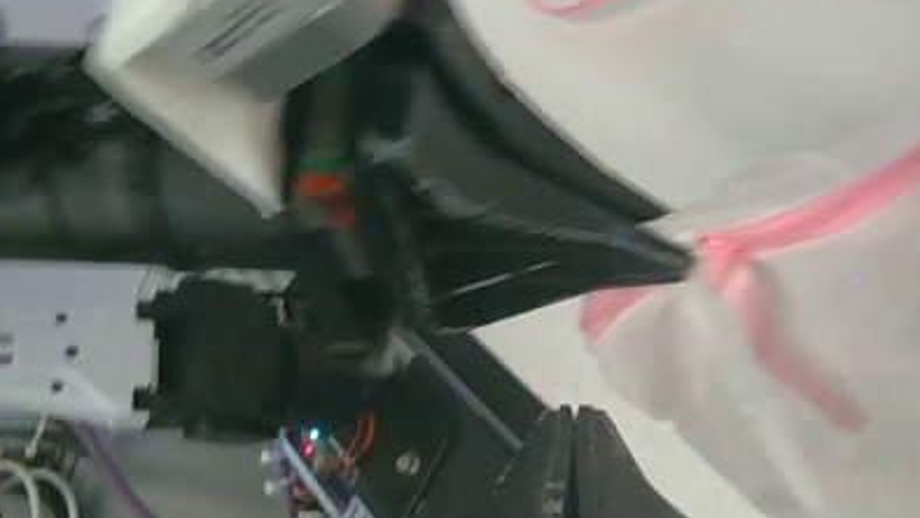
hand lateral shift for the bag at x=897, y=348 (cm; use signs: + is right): 9.1
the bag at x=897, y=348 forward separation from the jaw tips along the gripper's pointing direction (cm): 7.7
